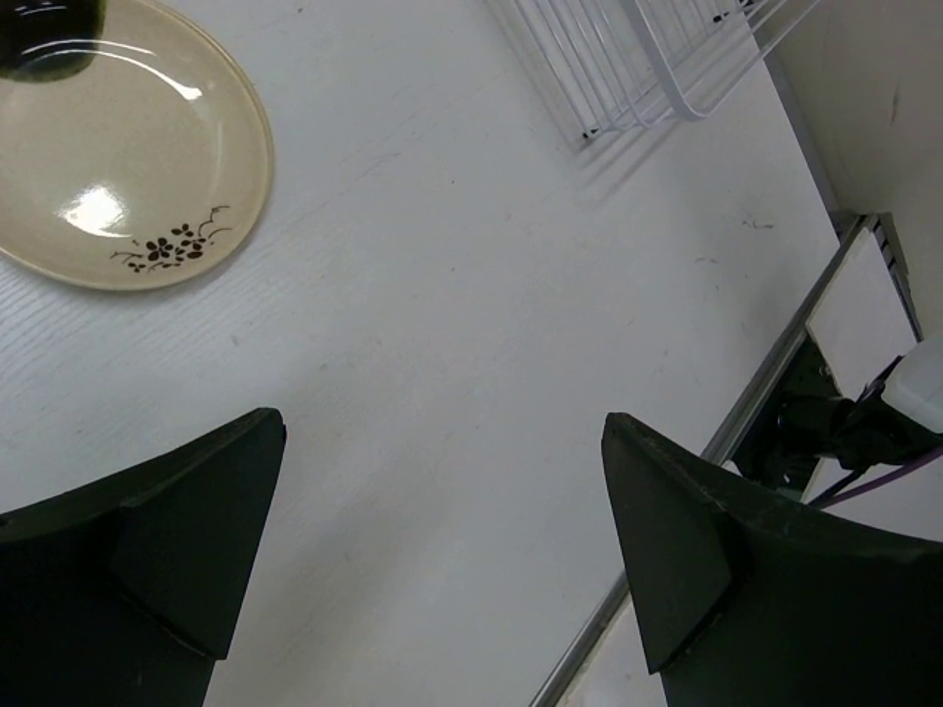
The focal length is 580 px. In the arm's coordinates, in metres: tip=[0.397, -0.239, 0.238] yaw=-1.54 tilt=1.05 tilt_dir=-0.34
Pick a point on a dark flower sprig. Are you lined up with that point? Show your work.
Dark flower sprig: at (159, 251)
Spot straight below the gripper: (251, 405)
Offset right in the image ≈ -0.051 m
Offset up in the image ≈ 0.083 m
Image right, in the arm's axes = (cos(yaw), sin(yaw)) = (cos(-1.54), sin(-1.54)) = (0.031, -1.000)
Image up, in the arm's axes = (-sin(yaw), cos(yaw)) = (1.000, 0.031)
Move = offset right × image right + offset up × image up = -0.051 × (0.031, -1.000) + 0.083 × (1.000, 0.031) = (0.081, 0.054) m
Goal = tip + move = (0.397, -0.239) + (0.081, 0.054) = (0.478, -0.185) m
Distance to move = √(0.081² + 0.054²) = 0.097 m
Lined up (within 0.02 m)? 0.097 ≥ 0.02, so no
